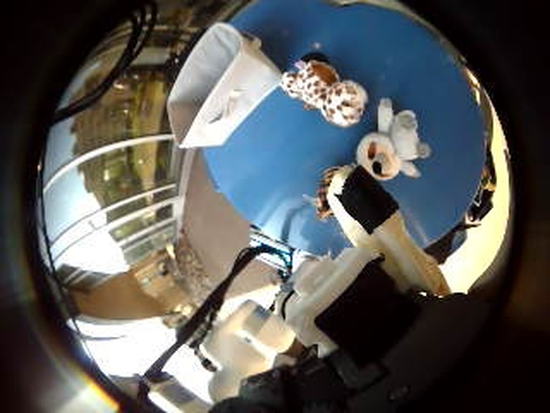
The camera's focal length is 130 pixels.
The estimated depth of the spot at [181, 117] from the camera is 35.1 cm.
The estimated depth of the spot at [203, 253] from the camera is 309.0 cm.
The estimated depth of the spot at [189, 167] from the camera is 201.5 cm.
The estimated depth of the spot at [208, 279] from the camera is 385.6 cm.
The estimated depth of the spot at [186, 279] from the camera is 440.5 cm.
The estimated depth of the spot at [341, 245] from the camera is 33.3 cm.
